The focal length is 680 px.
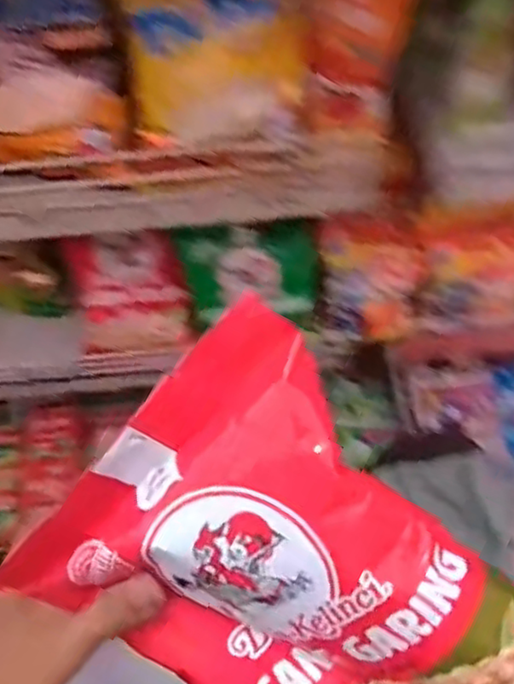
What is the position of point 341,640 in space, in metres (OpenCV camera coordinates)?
(0.032, 0.113, 0.249)

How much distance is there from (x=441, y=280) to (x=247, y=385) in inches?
17.09

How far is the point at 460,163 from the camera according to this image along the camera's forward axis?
1.722ft

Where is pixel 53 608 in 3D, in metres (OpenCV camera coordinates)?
(-0.086, 0.112, 0.279)

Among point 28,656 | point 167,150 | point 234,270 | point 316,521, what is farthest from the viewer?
point 234,270

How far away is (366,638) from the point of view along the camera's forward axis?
24.6cm

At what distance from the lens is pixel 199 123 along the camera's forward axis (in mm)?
455

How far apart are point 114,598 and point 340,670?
0.10 meters

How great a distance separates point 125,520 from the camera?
26.4 centimetres

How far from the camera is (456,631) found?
243mm

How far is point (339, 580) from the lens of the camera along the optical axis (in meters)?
0.23

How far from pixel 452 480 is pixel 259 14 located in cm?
33.1

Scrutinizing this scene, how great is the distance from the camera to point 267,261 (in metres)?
0.62

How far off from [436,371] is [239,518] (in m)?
0.63

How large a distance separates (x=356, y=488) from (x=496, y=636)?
83 millimetres

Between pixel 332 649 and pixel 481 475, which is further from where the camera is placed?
pixel 481 475

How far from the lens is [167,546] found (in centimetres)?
24.7

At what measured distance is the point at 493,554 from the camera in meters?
0.44

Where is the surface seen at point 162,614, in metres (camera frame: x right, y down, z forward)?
(-0.040, 0.116, 0.281)

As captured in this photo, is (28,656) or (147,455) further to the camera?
(28,656)

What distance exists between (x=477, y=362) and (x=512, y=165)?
1.245 feet

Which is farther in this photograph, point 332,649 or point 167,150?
point 167,150

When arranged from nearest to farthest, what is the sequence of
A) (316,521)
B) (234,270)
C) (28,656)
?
(316,521)
(28,656)
(234,270)
